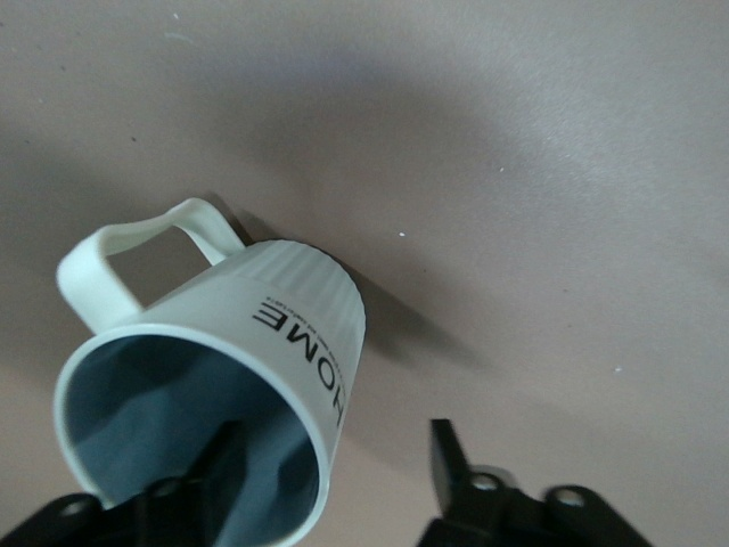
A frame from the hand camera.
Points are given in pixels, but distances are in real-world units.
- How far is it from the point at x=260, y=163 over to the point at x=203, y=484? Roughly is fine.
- 126 mm
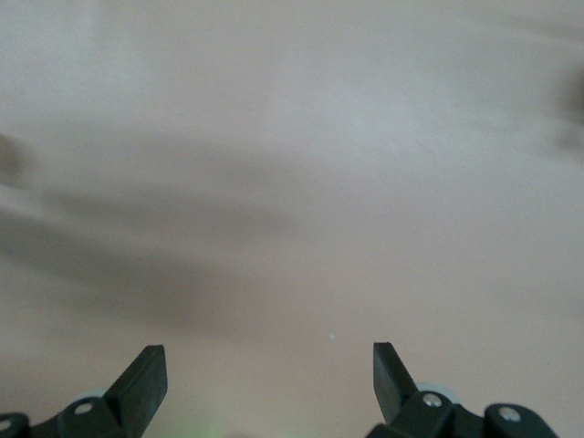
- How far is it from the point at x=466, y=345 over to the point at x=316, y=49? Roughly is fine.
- 535 mm
